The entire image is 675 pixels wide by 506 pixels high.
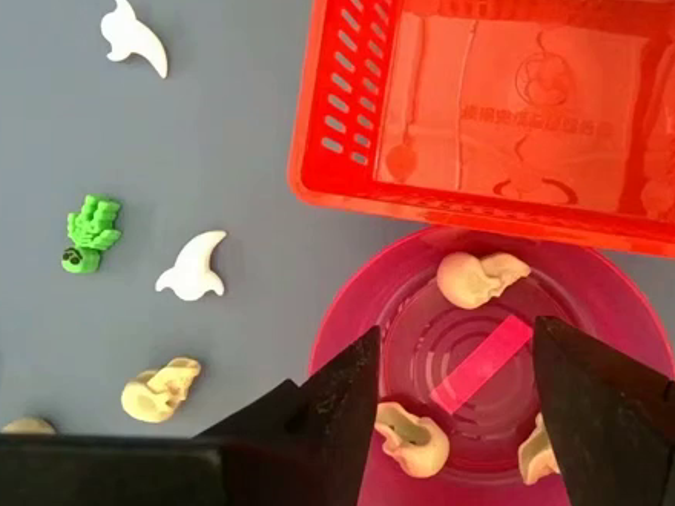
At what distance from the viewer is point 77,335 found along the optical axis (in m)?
0.24

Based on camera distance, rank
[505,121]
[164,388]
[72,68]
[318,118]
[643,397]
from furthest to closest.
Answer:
[72,68] > [164,388] > [505,121] > [318,118] > [643,397]

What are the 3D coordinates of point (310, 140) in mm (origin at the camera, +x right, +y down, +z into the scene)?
(-8, -34, 154)

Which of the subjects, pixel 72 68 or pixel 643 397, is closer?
pixel 643 397

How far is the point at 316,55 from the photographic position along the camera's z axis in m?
0.15

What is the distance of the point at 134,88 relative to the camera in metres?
0.23

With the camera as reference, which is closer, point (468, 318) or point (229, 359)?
point (468, 318)

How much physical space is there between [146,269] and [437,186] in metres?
0.13

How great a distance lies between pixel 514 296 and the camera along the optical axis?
19.0cm

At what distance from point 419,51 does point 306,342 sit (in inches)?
5.10

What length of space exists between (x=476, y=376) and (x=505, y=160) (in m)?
0.09

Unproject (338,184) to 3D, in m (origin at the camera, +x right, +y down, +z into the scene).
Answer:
(0.001, -0.023, 0.170)

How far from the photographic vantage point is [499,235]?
18.0 centimetres

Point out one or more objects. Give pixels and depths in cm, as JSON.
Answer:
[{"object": "pink strip", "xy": [484, 361], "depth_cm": 19.4}, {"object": "pink bowl", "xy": [625, 318], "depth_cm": 15.4}]

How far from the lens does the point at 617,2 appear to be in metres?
0.18

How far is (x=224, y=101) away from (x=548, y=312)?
162 millimetres

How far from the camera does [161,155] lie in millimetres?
229

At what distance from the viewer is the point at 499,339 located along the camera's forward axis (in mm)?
192
